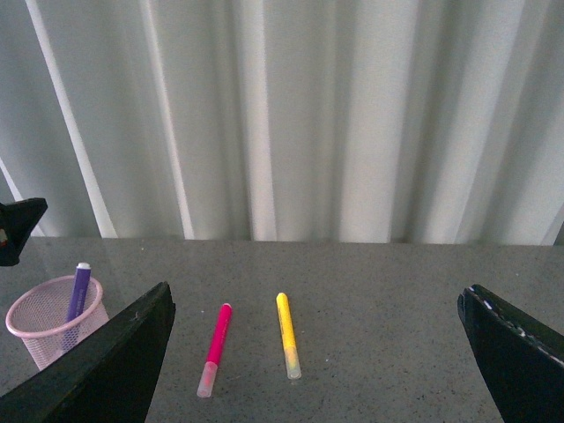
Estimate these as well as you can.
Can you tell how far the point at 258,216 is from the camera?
approx. 63.4 centimetres
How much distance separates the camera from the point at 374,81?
approx. 50.2 centimetres
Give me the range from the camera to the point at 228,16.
approx. 49.9 centimetres
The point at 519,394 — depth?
approx. 7.7 centimetres
